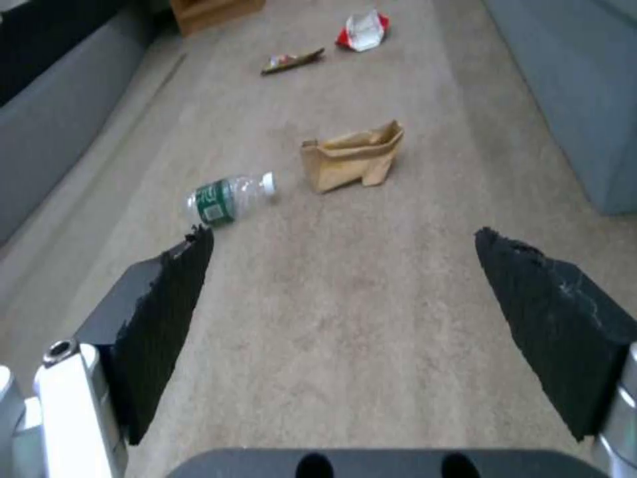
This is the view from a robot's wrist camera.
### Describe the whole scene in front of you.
My two dark gripper fingers are spread apart above a beige floor with grey surfaces along both sides. A clear plastic bottle with a green label and a crumpled brown paper item lie on the floor, with a flat, colourful wrapper-like item and a crumpled red and silvery one farther away. Part of a brown box-like object shows at the top of the view.

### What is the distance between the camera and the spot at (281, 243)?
571mm

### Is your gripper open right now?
Yes, it's open.

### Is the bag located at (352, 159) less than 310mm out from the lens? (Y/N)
N

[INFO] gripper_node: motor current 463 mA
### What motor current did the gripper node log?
The gripper node logged a motor current of 463 mA.

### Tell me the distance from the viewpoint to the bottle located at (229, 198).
616mm

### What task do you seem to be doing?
Probably picking up litter.

